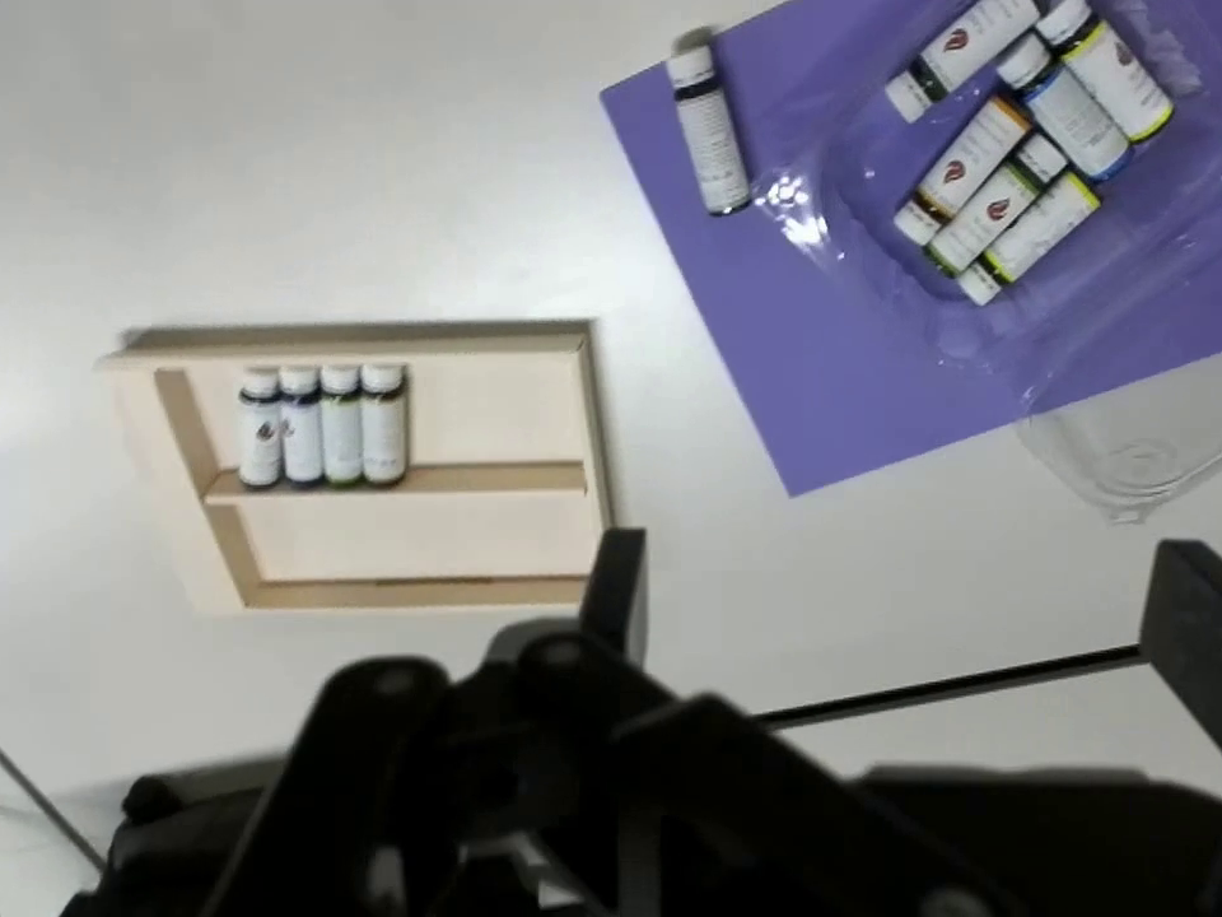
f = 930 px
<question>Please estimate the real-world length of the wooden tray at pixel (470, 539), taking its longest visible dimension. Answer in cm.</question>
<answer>I make the wooden tray at pixel (470, 539) about 28.3 cm.</answer>
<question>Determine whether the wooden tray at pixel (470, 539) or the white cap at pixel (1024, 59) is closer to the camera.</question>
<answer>Pretty sure it's the white cap.</answer>
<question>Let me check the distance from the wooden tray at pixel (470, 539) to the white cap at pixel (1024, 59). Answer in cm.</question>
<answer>~42.7 cm</answer>
